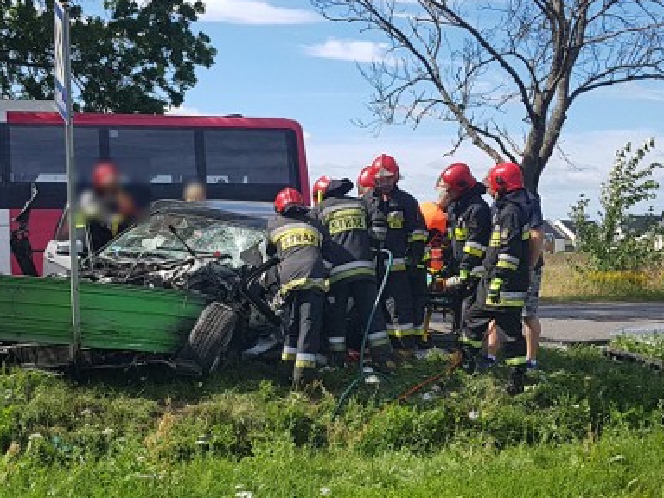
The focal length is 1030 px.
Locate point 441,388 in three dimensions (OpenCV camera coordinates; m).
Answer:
(0.79, 1.01, 7.45)

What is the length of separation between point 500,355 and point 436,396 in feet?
2.80

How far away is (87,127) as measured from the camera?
53.7 feet

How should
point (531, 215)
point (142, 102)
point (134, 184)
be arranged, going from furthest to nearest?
point (142, 102), point (134, 184), point (531, 215)

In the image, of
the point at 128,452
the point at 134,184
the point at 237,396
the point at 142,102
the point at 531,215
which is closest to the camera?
the point at 128,452

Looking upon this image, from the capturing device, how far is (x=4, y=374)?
21.8 feet

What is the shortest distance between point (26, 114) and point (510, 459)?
12064mm

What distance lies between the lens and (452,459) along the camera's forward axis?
605cm

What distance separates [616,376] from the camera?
25.9 feet

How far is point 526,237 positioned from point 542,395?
123 cm

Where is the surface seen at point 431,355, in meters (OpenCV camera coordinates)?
(0.82, 0.88, 8.51)

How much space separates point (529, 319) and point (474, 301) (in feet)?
1.49

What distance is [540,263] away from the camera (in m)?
8.65

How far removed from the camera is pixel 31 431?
19.8 ft

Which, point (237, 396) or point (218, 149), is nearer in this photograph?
point (237, 396)

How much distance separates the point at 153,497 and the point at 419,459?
195 cm

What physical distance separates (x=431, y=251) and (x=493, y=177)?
2413 mm

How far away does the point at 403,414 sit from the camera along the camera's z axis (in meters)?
6.76

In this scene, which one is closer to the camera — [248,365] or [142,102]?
[248,365]

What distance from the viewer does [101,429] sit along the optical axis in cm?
617

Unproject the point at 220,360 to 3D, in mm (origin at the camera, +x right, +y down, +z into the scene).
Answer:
(-808, 808, 7393)

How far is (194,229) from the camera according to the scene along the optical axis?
894 centimetres

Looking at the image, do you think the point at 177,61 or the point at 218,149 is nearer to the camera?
the point at 218,149
